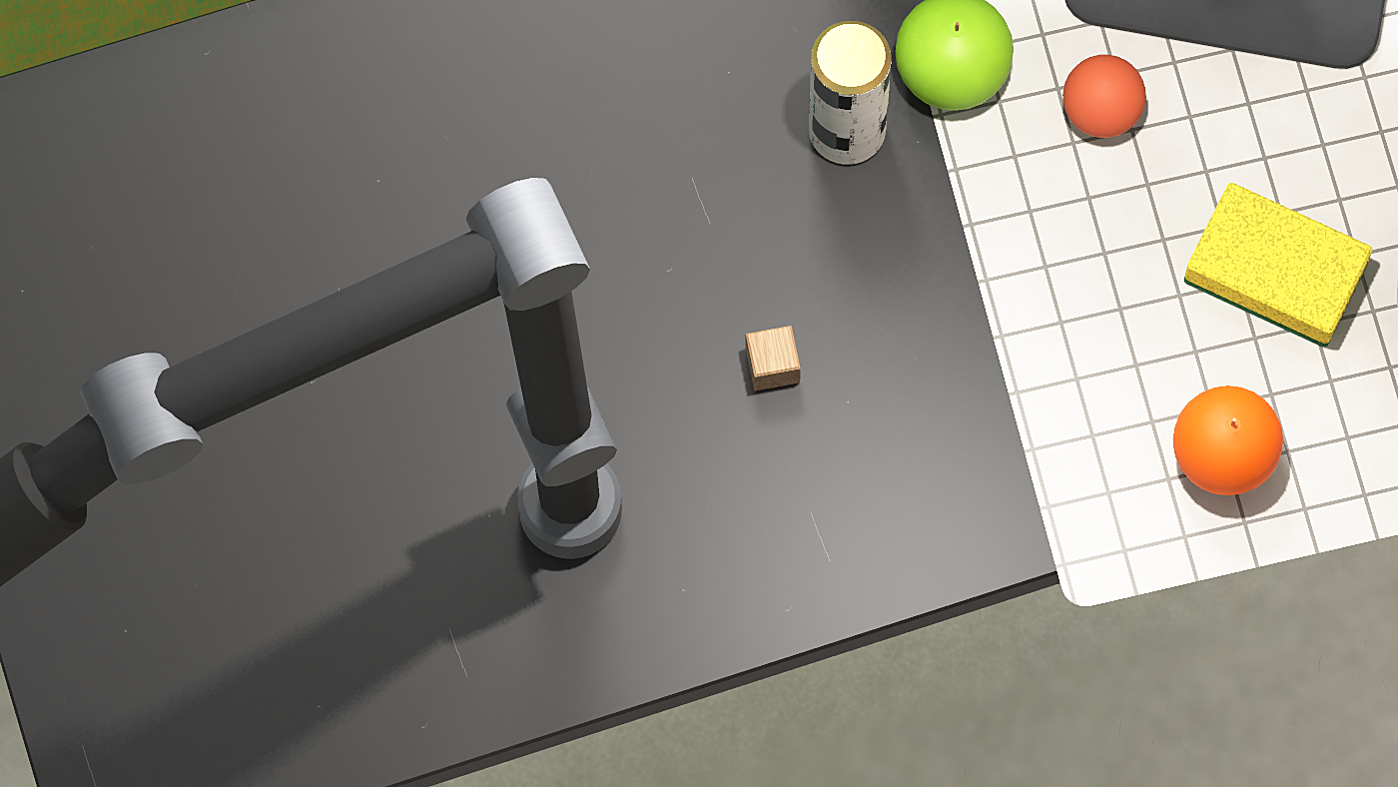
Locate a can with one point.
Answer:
(849, 92)

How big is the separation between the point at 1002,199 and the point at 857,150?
10.6cm

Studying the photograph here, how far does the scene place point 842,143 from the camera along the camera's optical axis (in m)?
3.246

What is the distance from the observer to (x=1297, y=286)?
3.222 m

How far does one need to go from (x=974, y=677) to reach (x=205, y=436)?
0.973 meters

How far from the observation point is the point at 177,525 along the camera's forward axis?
3207 mm

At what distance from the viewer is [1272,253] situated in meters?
3.229

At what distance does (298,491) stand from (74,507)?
0.465 meters

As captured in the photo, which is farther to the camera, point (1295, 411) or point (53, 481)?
point (1295, 411)

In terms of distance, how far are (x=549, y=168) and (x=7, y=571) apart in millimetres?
650

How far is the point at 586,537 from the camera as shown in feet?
10.390

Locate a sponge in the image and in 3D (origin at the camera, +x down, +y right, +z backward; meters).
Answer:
(1277, 265), at (-0.086, 0.390, -3.227)

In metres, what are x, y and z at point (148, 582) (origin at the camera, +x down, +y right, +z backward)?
(0.126, -0.367, -3.195)

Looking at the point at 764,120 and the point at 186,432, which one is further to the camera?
the point at 764,120

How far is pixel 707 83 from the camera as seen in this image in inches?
130.22

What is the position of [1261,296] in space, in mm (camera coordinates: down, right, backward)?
(-65, 378, -3220)

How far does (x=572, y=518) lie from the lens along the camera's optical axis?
3.158 metres

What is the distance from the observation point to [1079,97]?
3.250m
